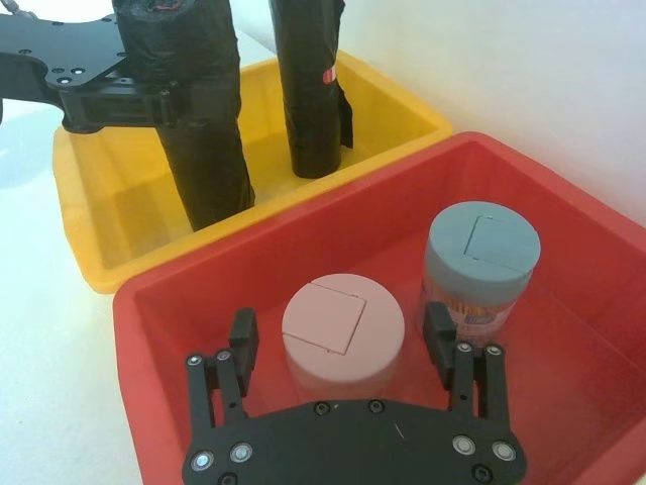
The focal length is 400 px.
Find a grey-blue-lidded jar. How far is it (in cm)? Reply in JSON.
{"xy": [482, 250], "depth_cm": 17.5}
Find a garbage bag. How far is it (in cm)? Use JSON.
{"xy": [306, 24], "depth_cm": 24.2}
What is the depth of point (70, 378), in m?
0.24
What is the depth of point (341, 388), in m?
0.15
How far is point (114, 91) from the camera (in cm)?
18.4
